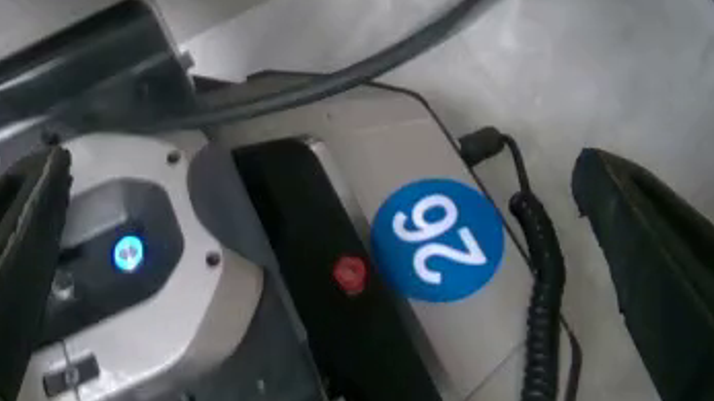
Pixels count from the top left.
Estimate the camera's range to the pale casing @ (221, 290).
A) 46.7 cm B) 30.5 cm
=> B) 30.5 cm
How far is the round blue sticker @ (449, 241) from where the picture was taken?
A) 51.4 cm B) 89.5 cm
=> A) 51.4 cm
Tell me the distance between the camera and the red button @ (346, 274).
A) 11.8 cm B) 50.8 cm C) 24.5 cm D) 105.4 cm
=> B) 50.8 cm
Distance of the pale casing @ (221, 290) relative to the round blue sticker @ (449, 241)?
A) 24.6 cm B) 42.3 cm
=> A) 24.6 cm
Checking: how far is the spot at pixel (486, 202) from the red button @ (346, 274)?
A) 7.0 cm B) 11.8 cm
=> B) 11.8 cm
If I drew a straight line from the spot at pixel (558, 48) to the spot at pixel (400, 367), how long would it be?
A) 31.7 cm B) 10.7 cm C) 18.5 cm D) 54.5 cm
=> D) 54.5 cm
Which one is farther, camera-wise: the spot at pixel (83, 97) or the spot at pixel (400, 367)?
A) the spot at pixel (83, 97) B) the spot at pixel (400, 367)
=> B) the spot at pixel (400, 367)
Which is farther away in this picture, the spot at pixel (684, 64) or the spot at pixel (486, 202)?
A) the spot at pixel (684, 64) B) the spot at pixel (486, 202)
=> A) the spot at pixel (684, 64)
